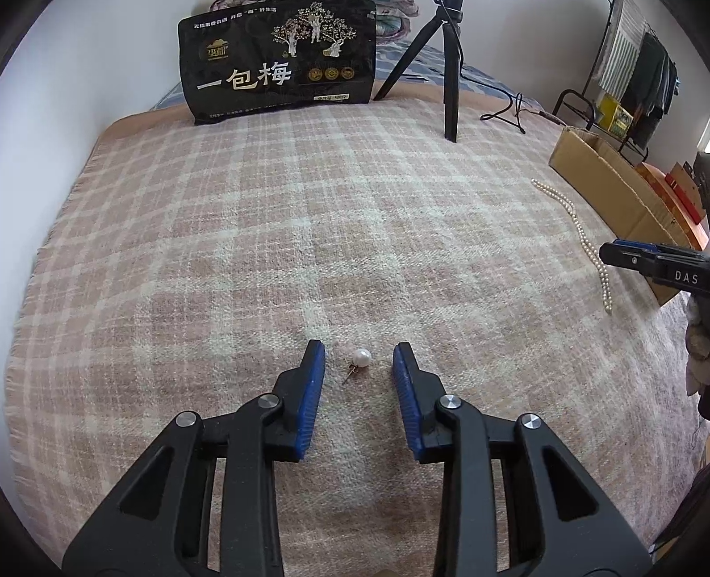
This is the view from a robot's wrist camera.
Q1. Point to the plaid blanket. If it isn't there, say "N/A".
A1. (265, 230)

